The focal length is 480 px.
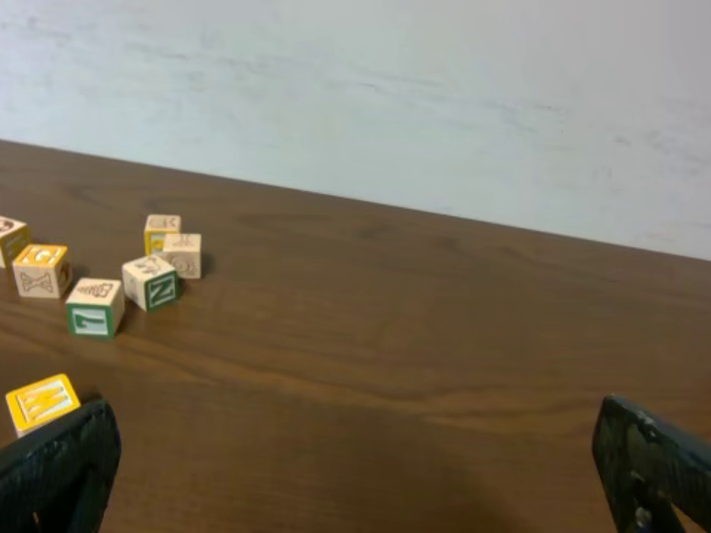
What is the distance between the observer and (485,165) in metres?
0.580

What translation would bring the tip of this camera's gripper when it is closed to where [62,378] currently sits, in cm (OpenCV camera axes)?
(-16.3, 2.9, 17.1)

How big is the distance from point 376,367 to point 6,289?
0.292 meters

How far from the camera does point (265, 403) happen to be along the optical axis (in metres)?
0.314

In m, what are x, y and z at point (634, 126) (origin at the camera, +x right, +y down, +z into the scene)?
(0.319, -0.160, 0.551)

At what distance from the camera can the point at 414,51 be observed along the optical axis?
519 mm

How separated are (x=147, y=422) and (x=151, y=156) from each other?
0.407 meters

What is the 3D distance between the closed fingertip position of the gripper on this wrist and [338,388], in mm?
245

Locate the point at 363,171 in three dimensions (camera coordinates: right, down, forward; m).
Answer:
(0.010, -0.117, 0.588)

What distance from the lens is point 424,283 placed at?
469 millimetres

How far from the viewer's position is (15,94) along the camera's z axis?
1.867 ft

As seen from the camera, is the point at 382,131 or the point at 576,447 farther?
the point at 382,131

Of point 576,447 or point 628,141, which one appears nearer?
point 576,447

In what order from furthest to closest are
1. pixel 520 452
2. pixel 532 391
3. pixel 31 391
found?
1. pixel 532 391
2. pixel 520 452
3. pixel 31 391

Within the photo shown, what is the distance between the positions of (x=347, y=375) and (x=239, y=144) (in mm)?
352

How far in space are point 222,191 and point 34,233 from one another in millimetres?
202

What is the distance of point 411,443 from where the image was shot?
30.4 centimetres

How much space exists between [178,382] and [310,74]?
37.1cm

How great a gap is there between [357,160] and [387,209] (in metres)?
0.071

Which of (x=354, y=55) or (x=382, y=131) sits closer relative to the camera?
(x=354, y=55)

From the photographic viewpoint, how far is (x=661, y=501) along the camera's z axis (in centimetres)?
8.2

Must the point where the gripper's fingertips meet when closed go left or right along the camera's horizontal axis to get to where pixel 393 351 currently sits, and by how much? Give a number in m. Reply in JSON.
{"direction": "right", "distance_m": 0.031}

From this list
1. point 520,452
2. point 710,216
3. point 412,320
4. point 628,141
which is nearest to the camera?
point 520,452

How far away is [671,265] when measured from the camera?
1.959ft

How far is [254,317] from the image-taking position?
386 mm

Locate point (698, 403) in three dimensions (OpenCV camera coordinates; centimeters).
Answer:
(27.1, 10.8, 38.2)

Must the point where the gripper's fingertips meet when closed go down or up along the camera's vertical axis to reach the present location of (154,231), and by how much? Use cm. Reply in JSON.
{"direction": "up", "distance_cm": 6.5}
